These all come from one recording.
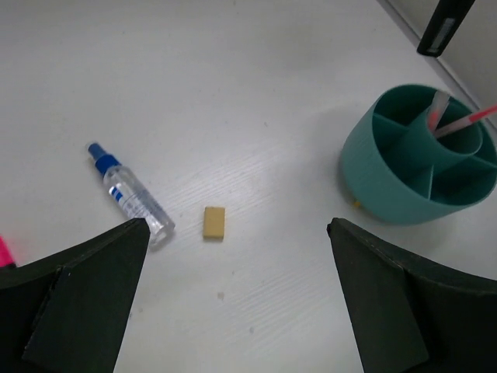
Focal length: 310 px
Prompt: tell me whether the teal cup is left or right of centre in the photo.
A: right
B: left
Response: A

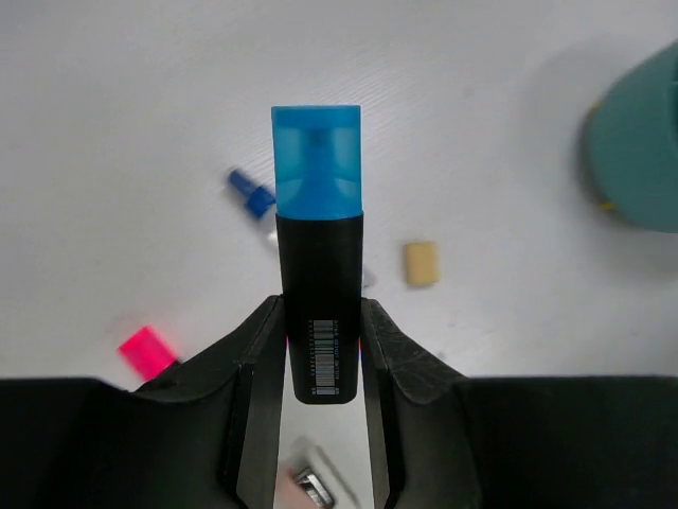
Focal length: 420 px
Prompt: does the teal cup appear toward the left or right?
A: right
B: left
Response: A

